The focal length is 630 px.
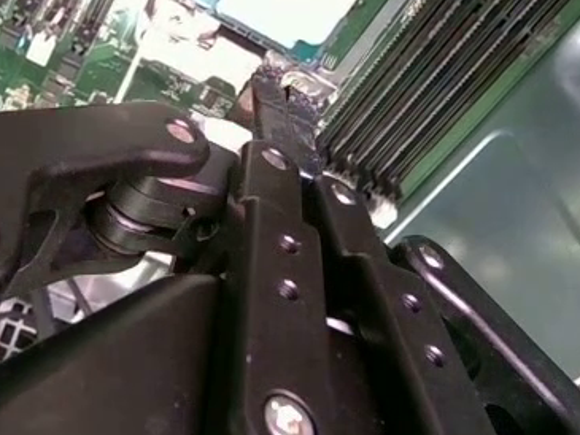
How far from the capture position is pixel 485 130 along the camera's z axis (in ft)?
0.762

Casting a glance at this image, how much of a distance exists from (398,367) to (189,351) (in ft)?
0.090

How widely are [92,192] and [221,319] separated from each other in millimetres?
34

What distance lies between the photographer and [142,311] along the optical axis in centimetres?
7.7

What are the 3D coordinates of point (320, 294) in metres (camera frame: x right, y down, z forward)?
(0.004, 0.010, 0.088)

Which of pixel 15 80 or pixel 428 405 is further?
pixel 15 80

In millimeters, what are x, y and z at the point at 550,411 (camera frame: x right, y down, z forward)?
(38, 29, 101)

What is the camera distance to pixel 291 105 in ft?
0.513

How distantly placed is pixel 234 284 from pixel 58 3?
0.149 metres

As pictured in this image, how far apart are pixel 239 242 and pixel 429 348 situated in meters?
0.030

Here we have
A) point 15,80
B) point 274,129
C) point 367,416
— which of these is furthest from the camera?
point 15,80

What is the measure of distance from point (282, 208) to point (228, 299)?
27 millimetres

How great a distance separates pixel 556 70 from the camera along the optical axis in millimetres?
215

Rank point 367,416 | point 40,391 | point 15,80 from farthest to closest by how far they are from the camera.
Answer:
point 15,80 > point 367,416 > point 40,391

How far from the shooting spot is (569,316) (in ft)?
0.573

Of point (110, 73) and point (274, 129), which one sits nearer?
point (274, 129)

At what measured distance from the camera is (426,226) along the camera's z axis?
0.800 ft

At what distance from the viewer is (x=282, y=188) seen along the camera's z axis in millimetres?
113

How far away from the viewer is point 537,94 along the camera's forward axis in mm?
217

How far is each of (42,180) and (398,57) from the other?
15.7cm

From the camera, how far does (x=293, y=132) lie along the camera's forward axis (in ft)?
0.470

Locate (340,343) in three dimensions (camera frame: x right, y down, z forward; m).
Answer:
(0.007, 0.018, 0.094)

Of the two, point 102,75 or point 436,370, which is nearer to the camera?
point 436,370
